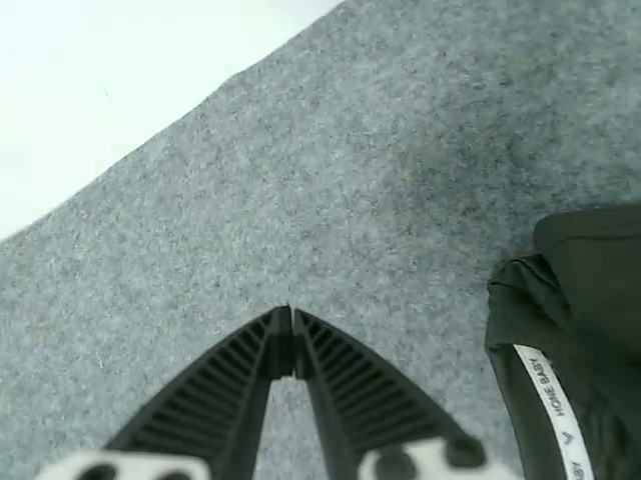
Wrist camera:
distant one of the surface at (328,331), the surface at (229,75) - The surface at (229,75)
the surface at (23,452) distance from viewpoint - 277mm
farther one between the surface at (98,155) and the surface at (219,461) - The surface at (98,155)
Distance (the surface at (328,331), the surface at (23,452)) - 261mm
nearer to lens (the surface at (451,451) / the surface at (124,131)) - The surface at (451,451)
